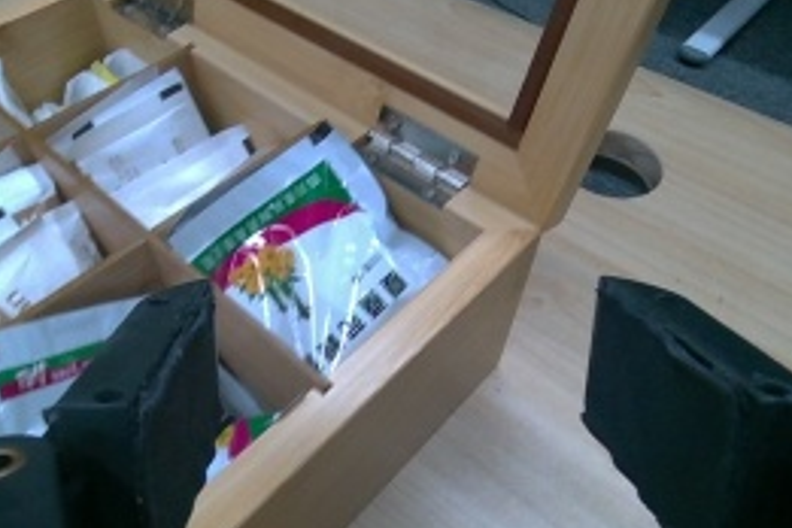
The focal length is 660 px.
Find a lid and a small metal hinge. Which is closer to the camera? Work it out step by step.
Lid: pixel (444, 40), depth ≈ 38.3 cm
Small metal hinge: pixel (405, 147), depth ≈ 21.3 cm
Depths: 21.3 < 38.3
Closer: small metal hinge
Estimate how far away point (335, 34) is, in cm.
22.6
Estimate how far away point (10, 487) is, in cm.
6.0
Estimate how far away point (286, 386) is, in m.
0.17
